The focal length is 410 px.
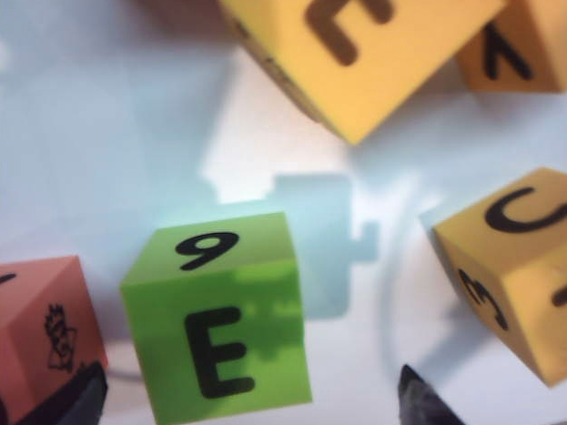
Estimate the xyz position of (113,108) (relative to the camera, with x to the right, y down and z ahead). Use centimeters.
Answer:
(-6.0, -3.7, 14.8)

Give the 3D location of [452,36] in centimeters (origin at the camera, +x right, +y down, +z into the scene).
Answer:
(4.2, -4.3, 10.2)

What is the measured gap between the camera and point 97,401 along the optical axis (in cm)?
9.2

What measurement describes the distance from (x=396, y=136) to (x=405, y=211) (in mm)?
32

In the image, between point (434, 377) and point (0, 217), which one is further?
point (434, 377)

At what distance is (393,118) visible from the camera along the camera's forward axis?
0.157 meters

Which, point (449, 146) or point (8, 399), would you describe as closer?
point (8, 399)

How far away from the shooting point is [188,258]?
0.129 m

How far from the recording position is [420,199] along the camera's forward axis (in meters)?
0.168

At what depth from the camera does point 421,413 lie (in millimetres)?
81

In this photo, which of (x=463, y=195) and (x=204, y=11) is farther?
(x=463, y=195)

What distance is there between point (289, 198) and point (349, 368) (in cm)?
8.6

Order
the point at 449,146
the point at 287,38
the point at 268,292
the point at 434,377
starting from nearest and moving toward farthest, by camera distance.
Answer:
the point at 287,38 → the point at 268,292 → the point at 449,146 → the point at 434,377

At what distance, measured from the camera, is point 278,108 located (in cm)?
15.2

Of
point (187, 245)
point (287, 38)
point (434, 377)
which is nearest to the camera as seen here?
point (287, 38)

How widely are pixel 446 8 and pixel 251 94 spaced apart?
72mm

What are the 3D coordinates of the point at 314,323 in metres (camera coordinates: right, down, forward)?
(0.014, 0.049, 0.181)

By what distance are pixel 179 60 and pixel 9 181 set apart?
0.249 ft

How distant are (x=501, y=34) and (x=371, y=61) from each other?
46mm

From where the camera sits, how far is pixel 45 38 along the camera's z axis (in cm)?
13.9

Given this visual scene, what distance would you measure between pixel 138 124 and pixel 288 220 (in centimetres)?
6.6

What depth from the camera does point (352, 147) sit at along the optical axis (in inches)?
6.27

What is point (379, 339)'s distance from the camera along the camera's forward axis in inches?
7.35
